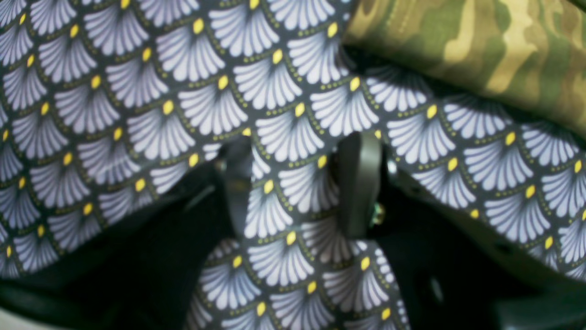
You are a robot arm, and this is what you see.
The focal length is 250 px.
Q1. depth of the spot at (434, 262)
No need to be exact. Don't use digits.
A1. seven centimetres

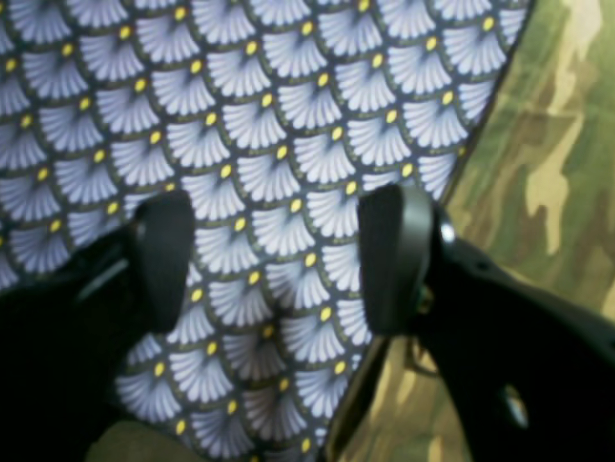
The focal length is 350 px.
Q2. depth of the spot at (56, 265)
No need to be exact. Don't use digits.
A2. sixteen centimetres

